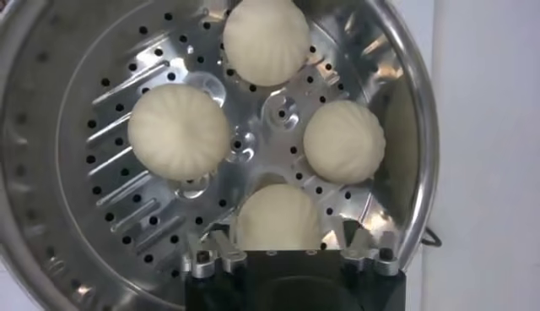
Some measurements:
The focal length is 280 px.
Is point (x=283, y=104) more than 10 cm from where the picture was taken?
yes
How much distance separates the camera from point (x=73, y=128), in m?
0.216 m
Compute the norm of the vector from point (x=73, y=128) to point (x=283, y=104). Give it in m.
0.175 m
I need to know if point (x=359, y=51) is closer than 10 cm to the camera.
no
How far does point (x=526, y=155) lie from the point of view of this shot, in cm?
50.7 cm
